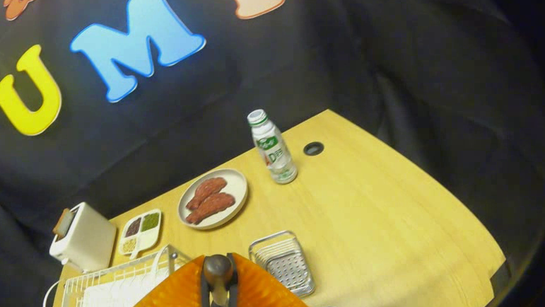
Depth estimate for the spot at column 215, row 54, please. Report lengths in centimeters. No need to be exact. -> 59 cm
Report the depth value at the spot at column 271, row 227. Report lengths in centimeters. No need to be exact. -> 43 cm
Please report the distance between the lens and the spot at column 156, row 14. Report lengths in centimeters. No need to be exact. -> 47 cm
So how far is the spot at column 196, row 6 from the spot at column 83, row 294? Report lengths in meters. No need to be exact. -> 0.98 m
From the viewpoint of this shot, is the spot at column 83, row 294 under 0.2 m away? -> No
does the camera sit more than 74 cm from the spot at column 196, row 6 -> No
